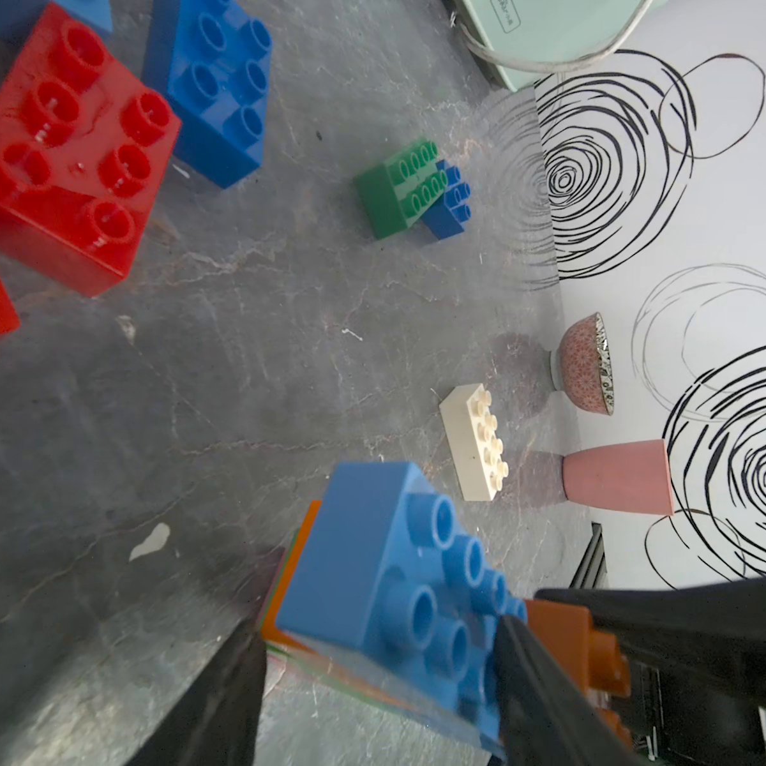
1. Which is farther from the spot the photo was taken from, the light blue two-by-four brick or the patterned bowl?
The patterned bowl
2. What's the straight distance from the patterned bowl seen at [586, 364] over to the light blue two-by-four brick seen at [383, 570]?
18.8 in
